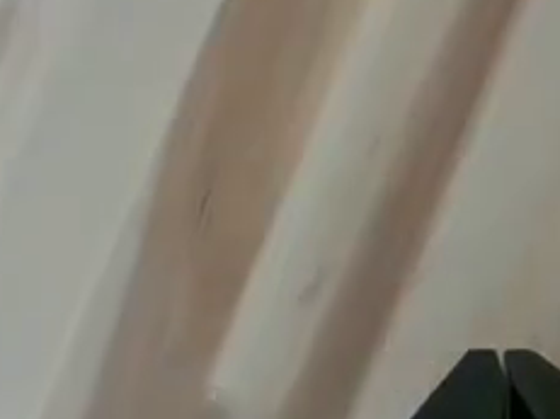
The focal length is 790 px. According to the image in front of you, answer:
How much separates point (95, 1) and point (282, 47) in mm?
65

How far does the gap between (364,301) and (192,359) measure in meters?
0.054

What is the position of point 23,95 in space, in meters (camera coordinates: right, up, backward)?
(-0.079, 0.036, -0.270)

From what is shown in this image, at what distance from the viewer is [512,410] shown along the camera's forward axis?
0.084 meters

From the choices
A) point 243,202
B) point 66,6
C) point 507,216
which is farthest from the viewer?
point 66,6

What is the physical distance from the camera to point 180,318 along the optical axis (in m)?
0.240

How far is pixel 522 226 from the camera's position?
21.2 cm

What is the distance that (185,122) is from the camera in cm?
25.1

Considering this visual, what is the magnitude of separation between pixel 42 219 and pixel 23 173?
1.7 cm

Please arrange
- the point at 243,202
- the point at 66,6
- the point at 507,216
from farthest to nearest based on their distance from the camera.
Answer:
the point at 66,6, the point at 243,202, the point at 507,216

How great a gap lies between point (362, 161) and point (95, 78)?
0.297ft

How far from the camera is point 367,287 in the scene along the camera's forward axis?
22.4cm

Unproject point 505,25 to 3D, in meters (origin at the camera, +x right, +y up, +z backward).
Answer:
(0.066, 0.054, -0.224)

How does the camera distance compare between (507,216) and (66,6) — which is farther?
(66,6)

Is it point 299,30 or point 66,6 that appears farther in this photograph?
point 66,6

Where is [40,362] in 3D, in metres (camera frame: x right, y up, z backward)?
(-0.070, -0.046, -0.252)

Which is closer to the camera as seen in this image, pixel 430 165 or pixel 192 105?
pixel 430 165

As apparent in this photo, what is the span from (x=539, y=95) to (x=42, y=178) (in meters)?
0.154

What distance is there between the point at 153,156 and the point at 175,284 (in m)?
0.040

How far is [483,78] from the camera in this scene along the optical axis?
0.223m

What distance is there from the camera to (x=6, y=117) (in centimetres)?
27.1

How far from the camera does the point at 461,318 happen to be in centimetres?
21.3

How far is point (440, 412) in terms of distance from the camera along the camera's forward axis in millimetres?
80
